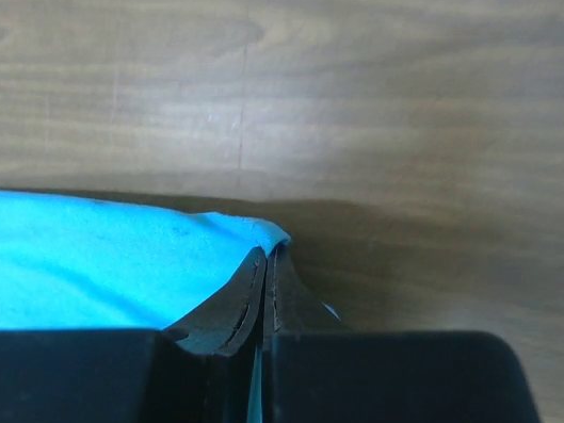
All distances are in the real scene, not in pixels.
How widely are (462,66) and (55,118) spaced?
20.2 cm

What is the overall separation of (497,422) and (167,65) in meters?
0.197

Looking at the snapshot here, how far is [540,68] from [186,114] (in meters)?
0.145

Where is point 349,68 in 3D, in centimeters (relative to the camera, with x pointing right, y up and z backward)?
(2.7, 5.7, -16.7)

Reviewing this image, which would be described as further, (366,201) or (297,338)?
(366,201)

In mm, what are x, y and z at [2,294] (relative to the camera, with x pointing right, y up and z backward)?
(-162, -48, -244)

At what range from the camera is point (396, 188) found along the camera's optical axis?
171 millimetres

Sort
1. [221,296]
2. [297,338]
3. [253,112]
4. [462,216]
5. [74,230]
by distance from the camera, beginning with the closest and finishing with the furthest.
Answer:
[297,338]
[221,296]
[462,216]
[253,112]
[74,230]

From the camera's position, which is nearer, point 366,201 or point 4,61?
point 366,201

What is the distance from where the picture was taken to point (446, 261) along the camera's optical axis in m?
0.170

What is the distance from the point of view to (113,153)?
0.217 meters

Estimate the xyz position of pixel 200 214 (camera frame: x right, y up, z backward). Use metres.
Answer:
(-0.039, -0.001, -0.203)

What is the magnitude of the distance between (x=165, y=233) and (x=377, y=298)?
0.104m

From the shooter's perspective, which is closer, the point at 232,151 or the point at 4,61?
the point at 232,151

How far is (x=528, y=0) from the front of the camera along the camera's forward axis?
141 millimetres

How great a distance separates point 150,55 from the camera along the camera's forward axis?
197 mm

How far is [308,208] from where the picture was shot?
186 mm

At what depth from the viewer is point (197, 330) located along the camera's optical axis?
7.7 cm

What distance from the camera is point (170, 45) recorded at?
0.192m

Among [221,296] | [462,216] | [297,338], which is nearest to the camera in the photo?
[297,338]

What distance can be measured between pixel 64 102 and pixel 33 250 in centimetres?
8.3

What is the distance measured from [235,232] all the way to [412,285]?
0.081m

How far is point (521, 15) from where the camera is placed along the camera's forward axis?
143mm
